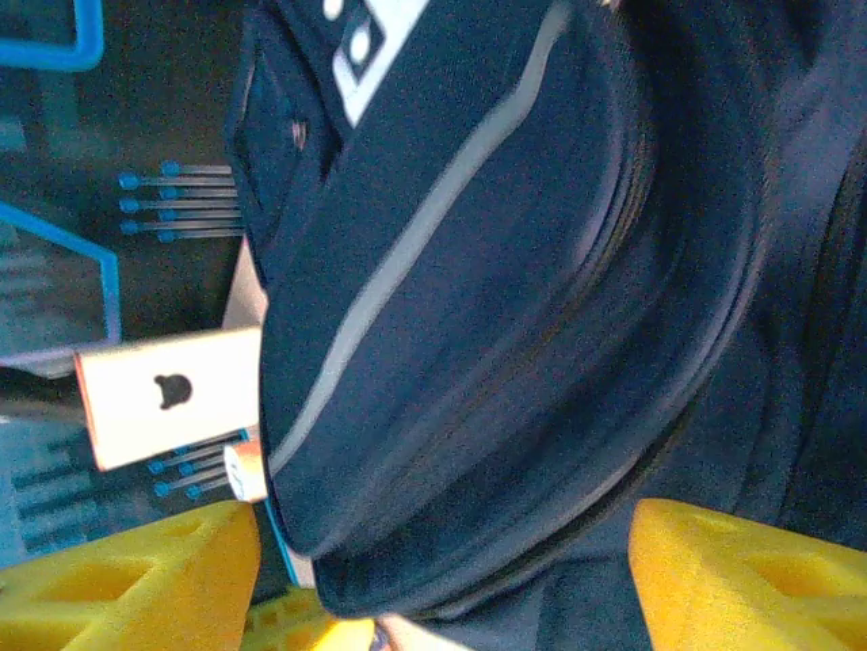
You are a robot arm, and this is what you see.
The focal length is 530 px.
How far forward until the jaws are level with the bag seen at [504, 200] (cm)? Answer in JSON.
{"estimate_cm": 8.0}

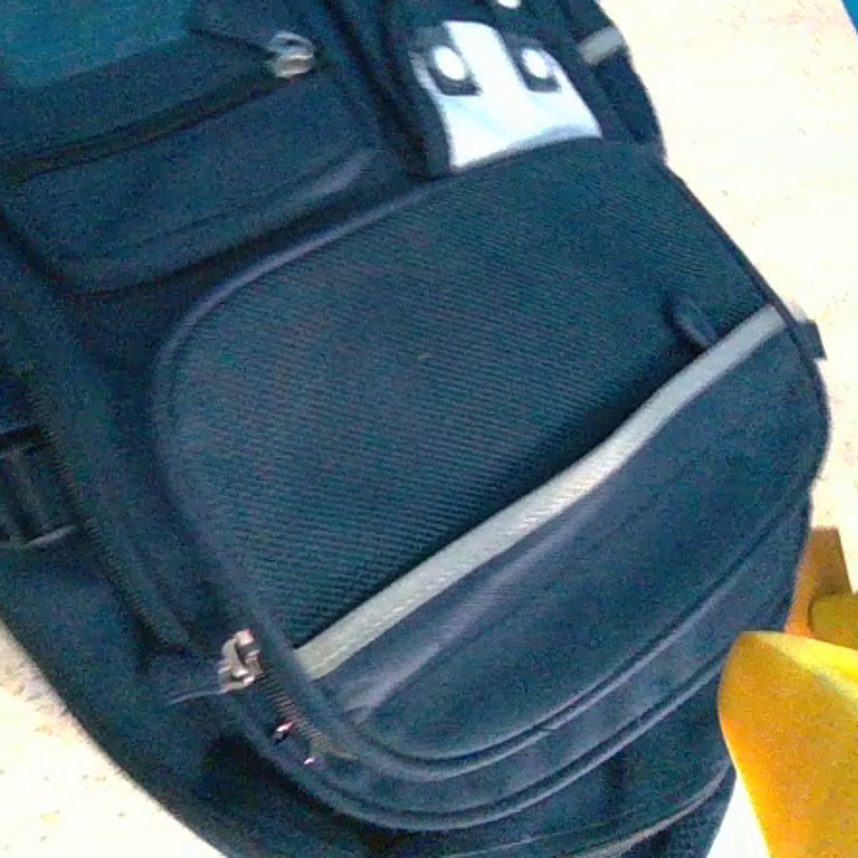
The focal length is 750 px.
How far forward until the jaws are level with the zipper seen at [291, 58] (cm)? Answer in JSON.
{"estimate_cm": 19.3}

